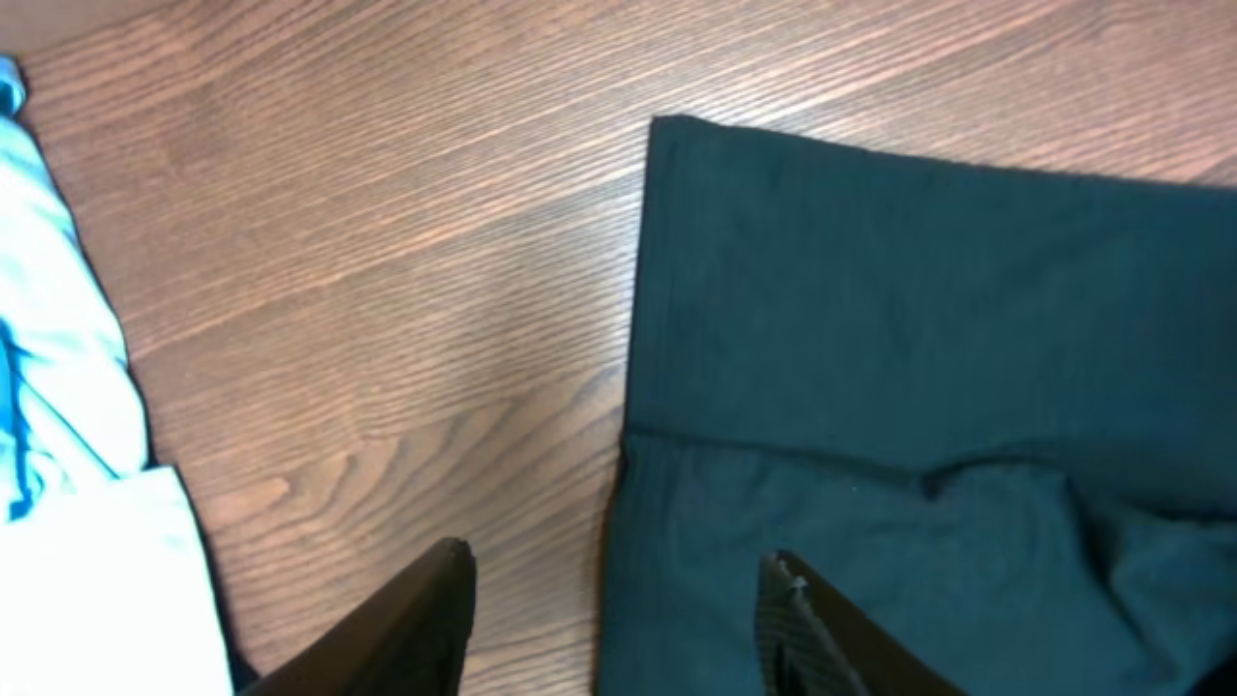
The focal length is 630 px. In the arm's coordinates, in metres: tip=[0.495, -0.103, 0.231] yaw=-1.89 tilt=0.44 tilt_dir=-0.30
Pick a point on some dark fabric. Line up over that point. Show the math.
Dark fabric: pixel (934, 385)
Spot straight below the gripper: (622, 408)
Gap right in the picture: about 0.164 m
Gap up in the picture: about 0.014 m
Picture right, in the arm's axes = (cos(yaw), sin(yaw)) = (cos(-1.89), sin(-1.89)) = (-0.314, -0.949)
Picture up, in the arm's axes = (-sin(yaw), cos(yaw)) = (0.949, -0.314)
Move = gap right * picture right + gap up * picture up = 0.164 * (-0.314, -0.949) + 0.014 * (0.949, -0.314) = (-0.038, -0.160) m
Goal = tip + move = (0.495, -0.103) + (-0.038, -0.160) = (0.457, -0.263) m
Distance to move = sqrt((-0.038)^2 + (-0.160)^2) = 0.164 m
Already lined up (within 0.02 m)? 0.164 >= 0.02, so no
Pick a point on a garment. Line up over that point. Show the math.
Garment: pixel (109, 619)
Spot straight below the gripper: (622, 408)
Gap right in the picture: about -0.256 m
Gap up in the picture: about -0.106 m
Picture right, in the arm's axes = (cos(yaw), sin(yaw)) = (cos(-1.89), sin(-1.89)) = (-0.314, -0.949)
Picture up, in the arm's axes = (-sin(yaw), cos(yaw)) = (0.949, -0.314)
Move = gap right * picture right + gap up * picture up = -0.256 * (-0.314, -0.949) + (-0.106) * (0.949, -0.314) = (-0.020, 0.276) m
Goal = tip + move = (0.495, -0.103) + (-0.020, 0.276) = (0.475, 0.173) m
Distance to move = sqrt((-0.020)^2 + 0.276^2) = 0.277 m
Already lined up (within 0.02 m)? 0.277 >= 0.02, so no
